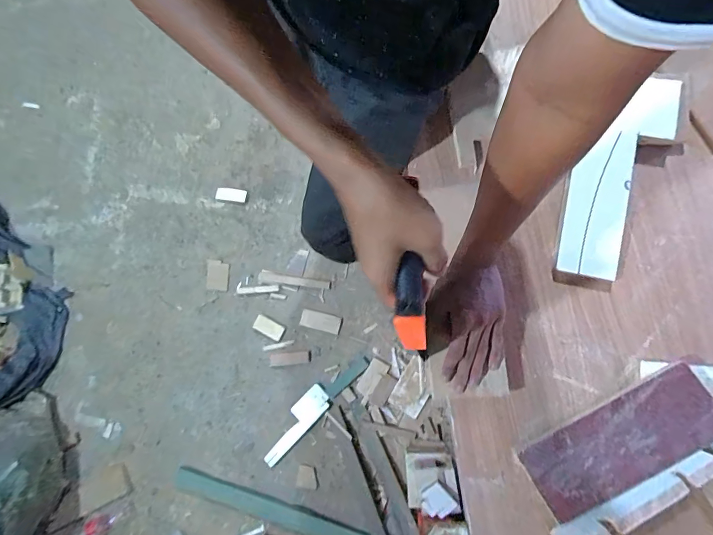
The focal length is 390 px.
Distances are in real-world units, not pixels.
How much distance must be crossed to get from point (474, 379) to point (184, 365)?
1.086m

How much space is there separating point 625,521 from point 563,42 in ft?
1.666

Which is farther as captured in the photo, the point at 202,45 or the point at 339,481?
the point at 339,481

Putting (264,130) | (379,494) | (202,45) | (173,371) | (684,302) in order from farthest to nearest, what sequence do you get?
1. (264,130)
2. (173,371)
3. (379,494)
4. (684,302)
5. (202,45)

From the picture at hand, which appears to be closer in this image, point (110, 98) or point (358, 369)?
point (358, 369)

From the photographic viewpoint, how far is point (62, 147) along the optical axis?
1475mm

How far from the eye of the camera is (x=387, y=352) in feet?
4.084

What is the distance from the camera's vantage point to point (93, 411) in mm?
1292

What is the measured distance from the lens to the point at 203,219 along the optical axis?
137.5cm

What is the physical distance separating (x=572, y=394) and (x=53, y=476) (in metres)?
1.435

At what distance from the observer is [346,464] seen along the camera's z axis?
120.9 centimetres

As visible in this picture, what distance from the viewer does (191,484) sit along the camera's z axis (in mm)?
1224

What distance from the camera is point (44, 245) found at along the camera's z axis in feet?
4.544

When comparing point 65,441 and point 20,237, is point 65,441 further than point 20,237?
No

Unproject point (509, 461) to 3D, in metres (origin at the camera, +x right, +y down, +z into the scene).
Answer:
(0.202, 0.256, 0.513)

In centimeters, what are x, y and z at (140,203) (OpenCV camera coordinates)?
(-77.3, -22.9, 139.6)

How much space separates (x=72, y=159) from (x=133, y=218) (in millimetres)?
355

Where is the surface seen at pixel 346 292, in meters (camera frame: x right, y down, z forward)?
(-0.035, 0.084, 1.313)

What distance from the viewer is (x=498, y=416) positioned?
52.6 cm

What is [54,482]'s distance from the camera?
3.839 ft

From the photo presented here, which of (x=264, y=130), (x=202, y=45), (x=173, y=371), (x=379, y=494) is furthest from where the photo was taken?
(x=264, y=130)

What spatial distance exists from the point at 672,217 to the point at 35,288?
68.08 inches

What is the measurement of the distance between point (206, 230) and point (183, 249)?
0.102 m
